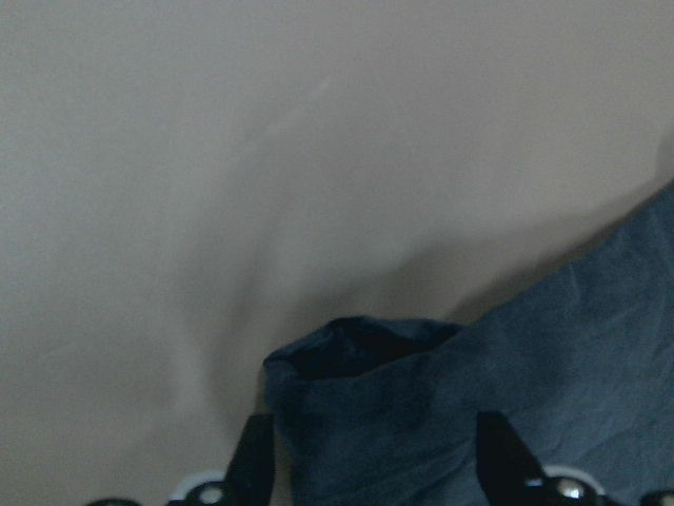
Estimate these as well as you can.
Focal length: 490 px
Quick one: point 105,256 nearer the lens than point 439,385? Yes
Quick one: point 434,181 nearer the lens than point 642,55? Yes
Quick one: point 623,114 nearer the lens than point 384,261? No
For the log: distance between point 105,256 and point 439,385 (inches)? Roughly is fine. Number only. 5
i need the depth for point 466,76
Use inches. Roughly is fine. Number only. 9
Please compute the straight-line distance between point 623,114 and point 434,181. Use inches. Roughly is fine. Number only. 6
